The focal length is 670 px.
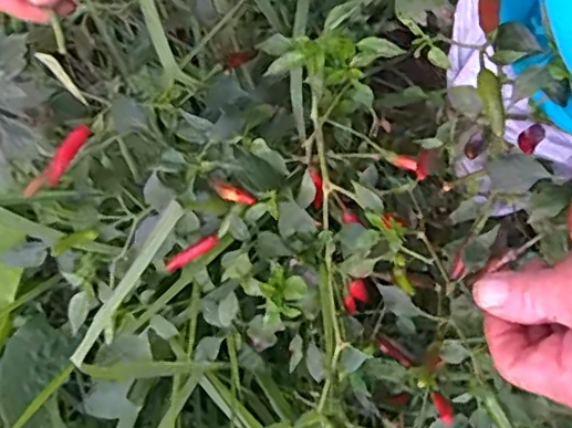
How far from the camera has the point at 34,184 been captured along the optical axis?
19.62 inches

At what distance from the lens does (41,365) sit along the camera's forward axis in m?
0.674

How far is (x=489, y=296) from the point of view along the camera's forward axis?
0.904 ft

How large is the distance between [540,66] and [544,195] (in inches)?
4.02

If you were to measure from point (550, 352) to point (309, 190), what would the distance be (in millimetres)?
294

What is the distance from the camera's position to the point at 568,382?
24.3 centimetres

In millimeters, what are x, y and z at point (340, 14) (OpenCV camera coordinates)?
(41, -146, 475)

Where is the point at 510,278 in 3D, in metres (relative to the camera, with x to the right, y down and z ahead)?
(0.093, 0.026, 0.273)

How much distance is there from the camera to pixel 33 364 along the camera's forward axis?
0.667 meters

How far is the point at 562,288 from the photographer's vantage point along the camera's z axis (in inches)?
9.72

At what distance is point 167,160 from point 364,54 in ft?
0.548

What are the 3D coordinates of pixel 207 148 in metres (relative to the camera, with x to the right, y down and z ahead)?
(-0.055, -0.049, 0.486)

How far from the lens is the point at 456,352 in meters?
0.438

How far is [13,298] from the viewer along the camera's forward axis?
0.630m

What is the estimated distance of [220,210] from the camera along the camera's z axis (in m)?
0.524
